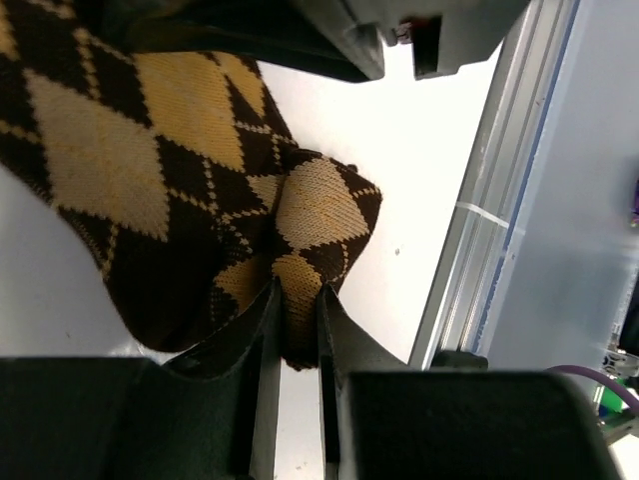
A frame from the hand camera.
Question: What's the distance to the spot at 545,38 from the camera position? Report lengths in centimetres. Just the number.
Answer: 29.2

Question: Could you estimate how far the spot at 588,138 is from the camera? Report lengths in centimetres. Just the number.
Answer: 38.5

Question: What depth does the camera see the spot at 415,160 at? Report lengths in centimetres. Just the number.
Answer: 22.7

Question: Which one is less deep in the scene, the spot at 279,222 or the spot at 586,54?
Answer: spot at 279,222

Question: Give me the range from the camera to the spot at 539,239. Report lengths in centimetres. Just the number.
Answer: 34.9

